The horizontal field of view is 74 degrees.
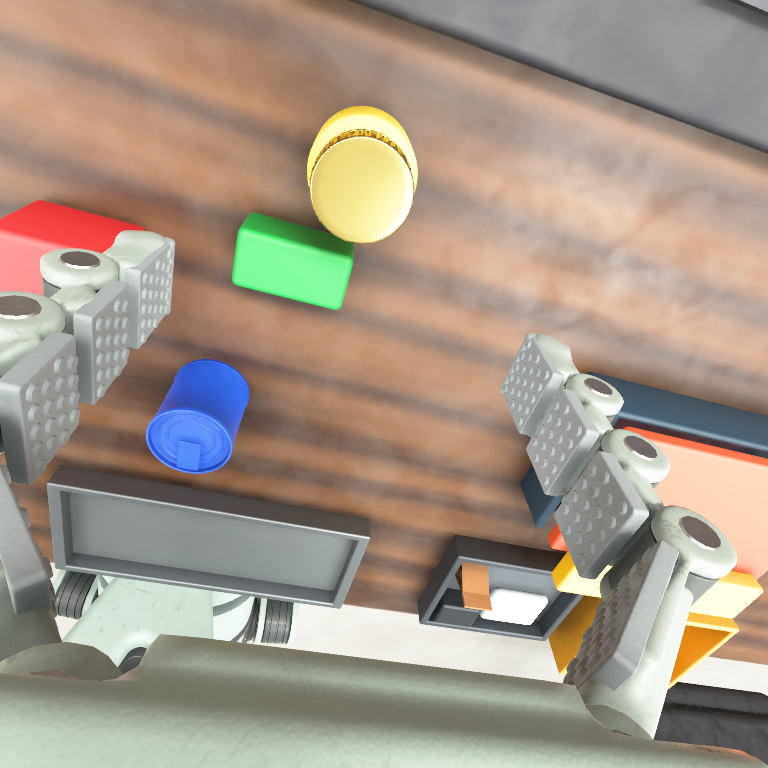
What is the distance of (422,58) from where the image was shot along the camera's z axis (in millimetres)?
264

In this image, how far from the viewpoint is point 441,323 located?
0.351 meters

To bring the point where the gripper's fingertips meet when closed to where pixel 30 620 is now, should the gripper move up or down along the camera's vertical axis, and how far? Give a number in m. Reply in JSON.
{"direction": "down", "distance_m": 0.042}

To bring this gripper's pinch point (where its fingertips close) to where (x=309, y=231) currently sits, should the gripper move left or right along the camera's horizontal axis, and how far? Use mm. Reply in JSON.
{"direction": "left", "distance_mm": 35}

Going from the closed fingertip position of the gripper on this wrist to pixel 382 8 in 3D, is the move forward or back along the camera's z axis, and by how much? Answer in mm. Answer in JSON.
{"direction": "forward", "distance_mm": 90}

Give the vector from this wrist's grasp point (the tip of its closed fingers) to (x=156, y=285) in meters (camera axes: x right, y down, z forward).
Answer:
(-0.049, -0.010, -0.017)

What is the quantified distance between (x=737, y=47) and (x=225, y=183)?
27.2 centimetres

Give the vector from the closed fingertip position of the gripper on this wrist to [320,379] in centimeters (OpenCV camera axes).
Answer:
(-3.7, 1.2, 22.5)

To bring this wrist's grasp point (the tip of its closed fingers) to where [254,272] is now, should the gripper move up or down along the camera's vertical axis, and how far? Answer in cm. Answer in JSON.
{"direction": "up", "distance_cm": 4.8}

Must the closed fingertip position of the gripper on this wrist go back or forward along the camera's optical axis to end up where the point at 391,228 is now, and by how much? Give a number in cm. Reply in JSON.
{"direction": "forward", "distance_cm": 9.2}

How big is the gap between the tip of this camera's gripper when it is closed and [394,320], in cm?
20.2

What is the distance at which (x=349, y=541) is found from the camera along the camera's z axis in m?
0.464

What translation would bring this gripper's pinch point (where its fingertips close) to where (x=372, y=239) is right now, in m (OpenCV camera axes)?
(0.004, -0.053, 0.095)

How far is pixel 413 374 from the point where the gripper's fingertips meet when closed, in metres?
0.227

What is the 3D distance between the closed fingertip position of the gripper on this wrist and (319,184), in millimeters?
110

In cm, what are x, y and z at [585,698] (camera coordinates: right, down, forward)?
(2.8, 4.4, 7.1)

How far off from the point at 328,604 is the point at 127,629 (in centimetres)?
31.0

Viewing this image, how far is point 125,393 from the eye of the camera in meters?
0.376

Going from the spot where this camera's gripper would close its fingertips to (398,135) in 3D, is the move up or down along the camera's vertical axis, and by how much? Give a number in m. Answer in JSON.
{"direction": "up", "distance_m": 0.104}

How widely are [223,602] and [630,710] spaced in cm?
83.9
